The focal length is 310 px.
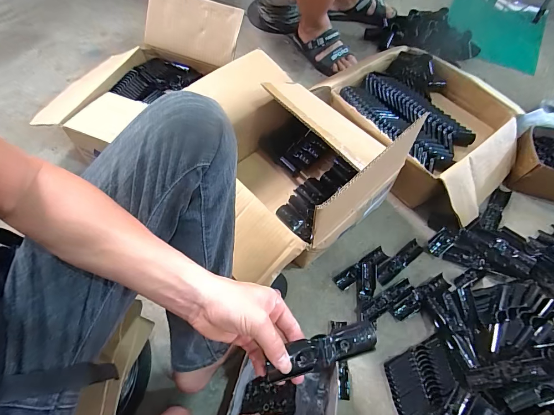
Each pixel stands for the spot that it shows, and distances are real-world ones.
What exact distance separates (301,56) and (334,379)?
0.923 m

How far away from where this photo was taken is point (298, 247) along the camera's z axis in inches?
21.18

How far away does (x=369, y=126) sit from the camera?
672 millimetres

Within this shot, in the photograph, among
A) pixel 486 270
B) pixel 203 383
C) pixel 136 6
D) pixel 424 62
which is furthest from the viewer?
pixel 136 6

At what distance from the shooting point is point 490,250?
63.9cm

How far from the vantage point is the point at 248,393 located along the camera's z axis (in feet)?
1.701

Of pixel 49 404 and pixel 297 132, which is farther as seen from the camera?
pixel 297 132

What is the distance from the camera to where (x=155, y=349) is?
0.584 m

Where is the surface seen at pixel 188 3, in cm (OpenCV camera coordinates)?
(-22.3, -51.4, 77.4)

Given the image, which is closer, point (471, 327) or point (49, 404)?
point (49, 404)

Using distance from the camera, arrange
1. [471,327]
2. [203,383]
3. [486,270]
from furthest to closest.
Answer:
[486,270]
[471,327]
[203,383]

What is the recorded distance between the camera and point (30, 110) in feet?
2.973

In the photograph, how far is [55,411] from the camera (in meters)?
0.333

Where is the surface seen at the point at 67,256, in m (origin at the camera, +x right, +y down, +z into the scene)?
(-0.220, 0.051, 0.323)

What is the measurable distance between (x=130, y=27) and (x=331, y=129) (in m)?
0.895

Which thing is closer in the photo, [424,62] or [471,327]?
[471,327]

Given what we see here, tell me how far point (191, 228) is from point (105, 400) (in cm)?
29.1

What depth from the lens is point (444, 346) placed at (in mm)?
548

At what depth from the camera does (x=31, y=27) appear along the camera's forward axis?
1.177 metres

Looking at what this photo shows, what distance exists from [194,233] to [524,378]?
574 millimetres

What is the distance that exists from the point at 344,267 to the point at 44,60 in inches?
45.47

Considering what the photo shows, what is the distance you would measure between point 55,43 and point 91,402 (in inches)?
47.68

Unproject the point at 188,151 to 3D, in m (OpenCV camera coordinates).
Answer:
(-0.102, -0.064, 0.355)
